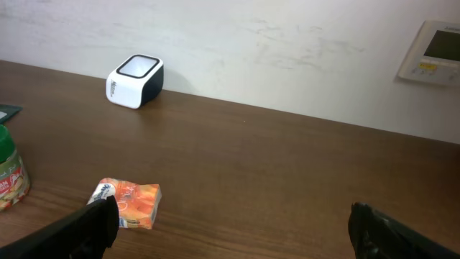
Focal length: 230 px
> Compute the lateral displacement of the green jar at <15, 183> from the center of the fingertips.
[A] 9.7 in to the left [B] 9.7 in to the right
[A]
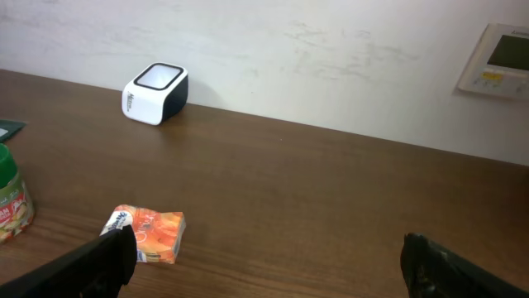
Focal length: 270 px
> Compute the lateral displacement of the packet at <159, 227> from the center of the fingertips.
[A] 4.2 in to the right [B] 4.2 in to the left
[B]
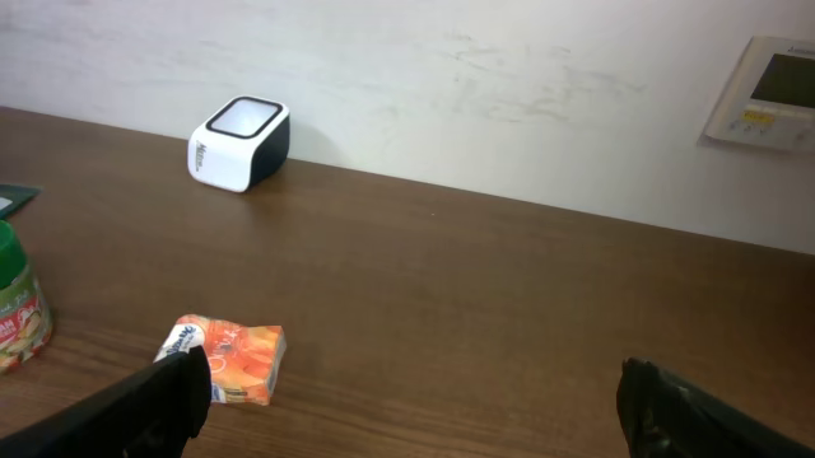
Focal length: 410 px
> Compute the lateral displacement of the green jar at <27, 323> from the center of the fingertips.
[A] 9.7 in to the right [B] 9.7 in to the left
[B]
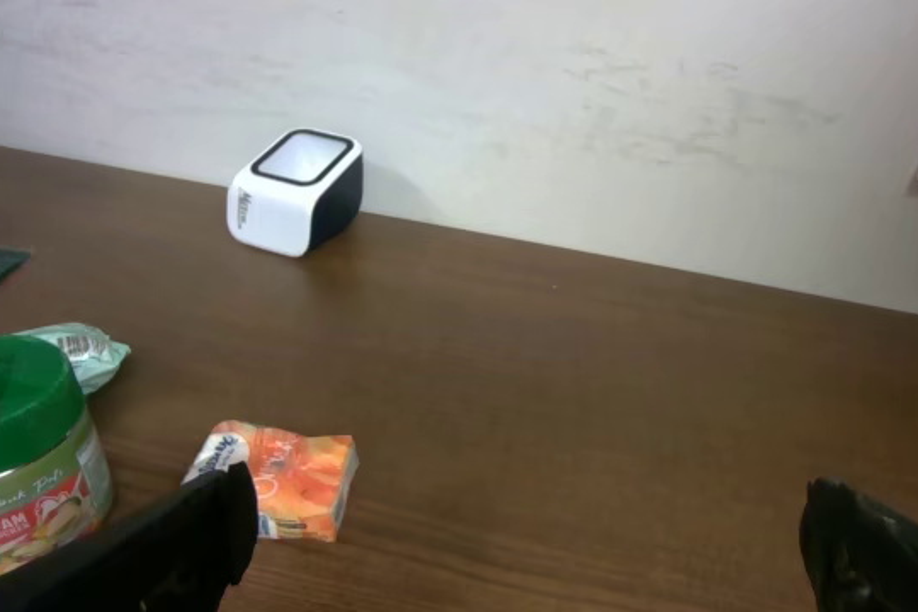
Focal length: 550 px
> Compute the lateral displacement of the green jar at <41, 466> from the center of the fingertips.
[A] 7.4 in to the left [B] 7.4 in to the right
[A]
